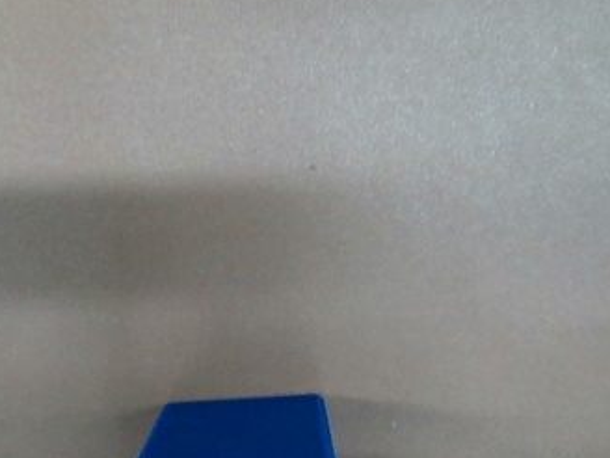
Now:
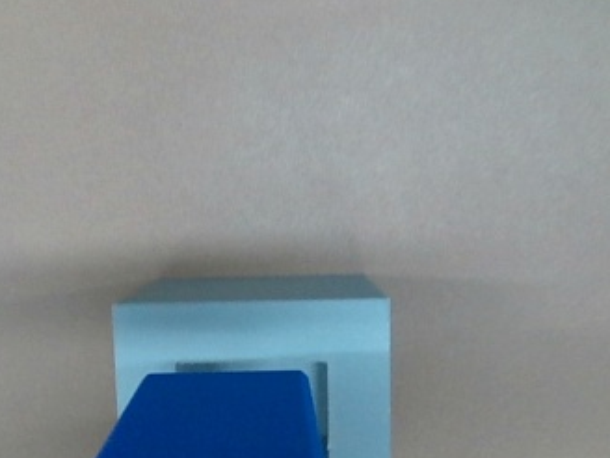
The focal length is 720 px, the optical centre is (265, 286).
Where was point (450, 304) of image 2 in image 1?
out of view
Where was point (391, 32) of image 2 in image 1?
out of view
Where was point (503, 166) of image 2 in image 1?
out of view
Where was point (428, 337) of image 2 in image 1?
out of view
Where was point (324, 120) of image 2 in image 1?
out of view
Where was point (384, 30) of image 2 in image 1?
out of view
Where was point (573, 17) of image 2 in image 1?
out of view
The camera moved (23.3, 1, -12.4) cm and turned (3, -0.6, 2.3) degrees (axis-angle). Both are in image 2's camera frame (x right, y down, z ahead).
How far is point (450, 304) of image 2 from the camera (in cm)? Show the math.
Match in image 1: out of view, so can't triangulate
Depth by eye: about 31.0 cm
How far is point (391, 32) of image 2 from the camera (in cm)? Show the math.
Match in image 1: out of view, so can't triangulate
Depth by eye: about 29.7 cm
